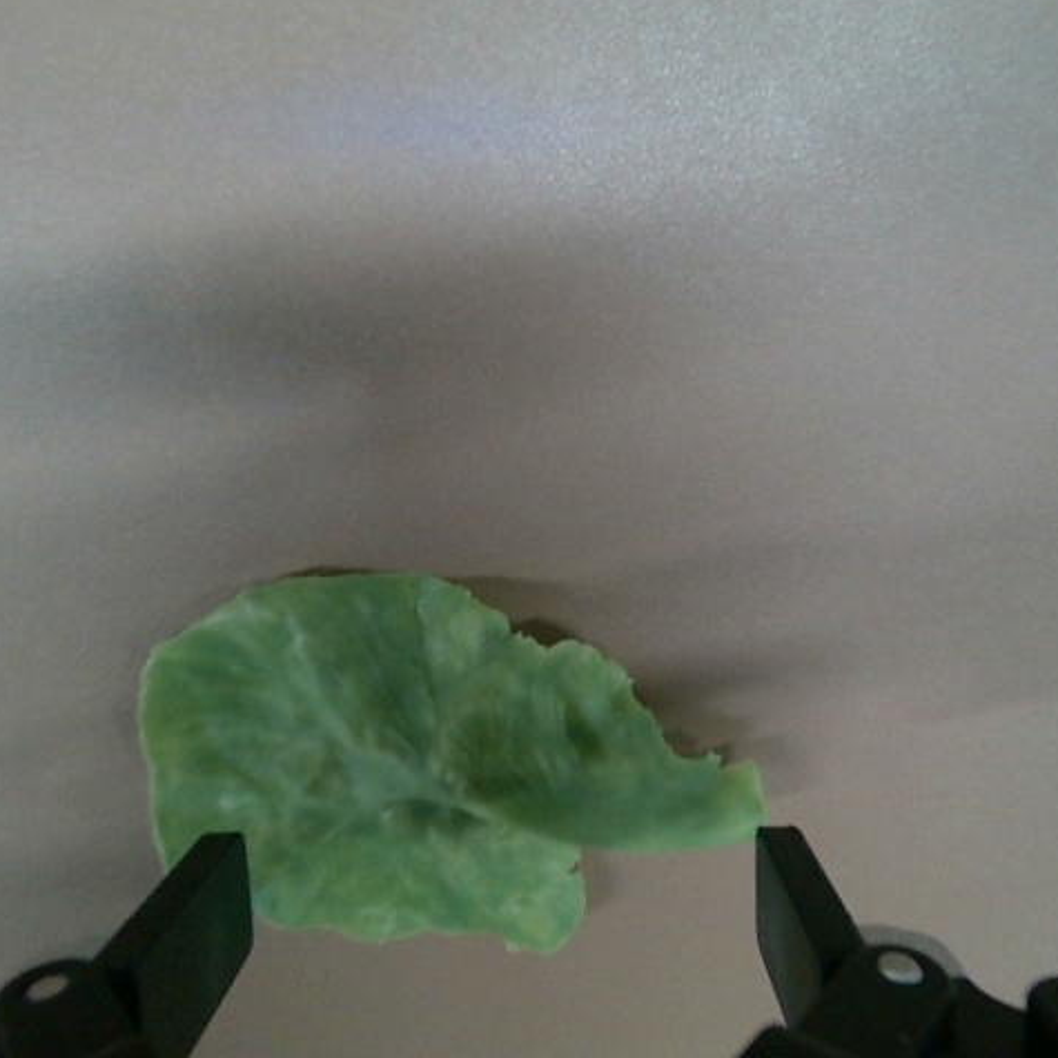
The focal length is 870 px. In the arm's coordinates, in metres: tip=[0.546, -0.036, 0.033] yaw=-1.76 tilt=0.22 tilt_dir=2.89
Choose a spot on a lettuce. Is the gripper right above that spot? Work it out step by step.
Lettuce: pixel (417, 782)
Going straight down, the gripper lands at: (514, 739)
Offset right in the image ≈ -0.024 m
Offset up in the image ≈ -0.014 m
Image right, in the arm's axes = (cos(yaw), sin(yaw)) = (cos(-1.76), sin(-1.76)) = (-0.188, -0.982)
Image up, in the arm's axes = (-sin(yaw), cos(yaw)) = (0.982, -0.188)
Move = offset right * image right + offset up * image up = -0.024 * (-0.188, -0.982) + (-0.014) * (0.982, -0.188) = (-0.009, 0.026) m
New position = tip + move = (0.546, -0.036) + (-0.009, 0.026) = (0.537, -0.010) m
Length of the move = sqrt((-0.009)^2 + 0.026^2) = 0.028 m
Lined up (within 0.02 m)? 0.028 >= 0.02, so no
